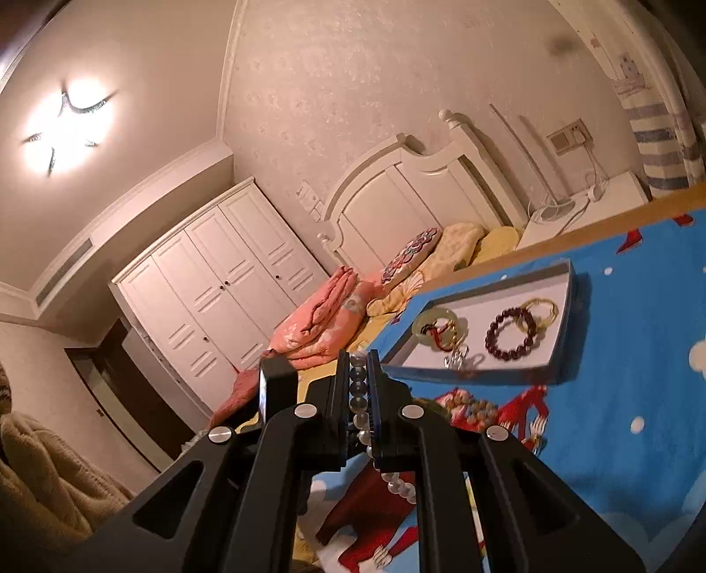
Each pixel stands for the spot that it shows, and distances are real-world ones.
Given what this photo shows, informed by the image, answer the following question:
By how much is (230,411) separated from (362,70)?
1.927m

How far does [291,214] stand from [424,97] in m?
1.785

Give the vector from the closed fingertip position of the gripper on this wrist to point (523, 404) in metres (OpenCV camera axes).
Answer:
(0.161, 0.072, 0.079)

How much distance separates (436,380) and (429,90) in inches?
45.13

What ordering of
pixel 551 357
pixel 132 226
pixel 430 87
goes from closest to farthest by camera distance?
pixel 551 357, pixel 430 87, pixel 132 226

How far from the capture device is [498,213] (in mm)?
1061

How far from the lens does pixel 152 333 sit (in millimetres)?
1903

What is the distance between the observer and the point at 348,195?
5.393 ft

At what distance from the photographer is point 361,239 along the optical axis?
73.95 inches

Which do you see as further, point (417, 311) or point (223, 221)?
point (223, 221)

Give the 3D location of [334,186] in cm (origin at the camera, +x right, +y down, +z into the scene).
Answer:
(-12.8, -66.6, 163.6)

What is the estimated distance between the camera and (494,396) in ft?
0.811

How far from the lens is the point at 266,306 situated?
2.397 metres

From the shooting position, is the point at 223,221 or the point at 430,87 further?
the point at 223,221

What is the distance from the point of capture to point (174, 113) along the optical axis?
1677mm

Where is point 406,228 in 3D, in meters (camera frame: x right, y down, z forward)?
(0.293, -0.364, 1.513)

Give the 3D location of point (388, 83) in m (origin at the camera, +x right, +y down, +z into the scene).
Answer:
(0.158, -0.970, 0.986)

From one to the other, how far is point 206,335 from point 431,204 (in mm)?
2062

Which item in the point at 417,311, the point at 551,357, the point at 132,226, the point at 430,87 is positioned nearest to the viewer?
the point at 551,357

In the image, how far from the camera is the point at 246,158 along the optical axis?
2.351 m

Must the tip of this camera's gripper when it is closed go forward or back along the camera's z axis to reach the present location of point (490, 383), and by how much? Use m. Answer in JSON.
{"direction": "forward", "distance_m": 0.132}

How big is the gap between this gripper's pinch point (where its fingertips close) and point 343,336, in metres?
1.187

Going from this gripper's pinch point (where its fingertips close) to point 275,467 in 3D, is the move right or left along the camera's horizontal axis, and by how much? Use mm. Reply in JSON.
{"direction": "left", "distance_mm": 19}

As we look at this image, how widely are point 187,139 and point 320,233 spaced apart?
179.2 centimetres

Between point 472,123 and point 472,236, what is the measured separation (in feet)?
1.638

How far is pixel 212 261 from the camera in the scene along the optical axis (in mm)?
2243

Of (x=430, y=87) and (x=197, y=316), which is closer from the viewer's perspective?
(x=430, y=87)
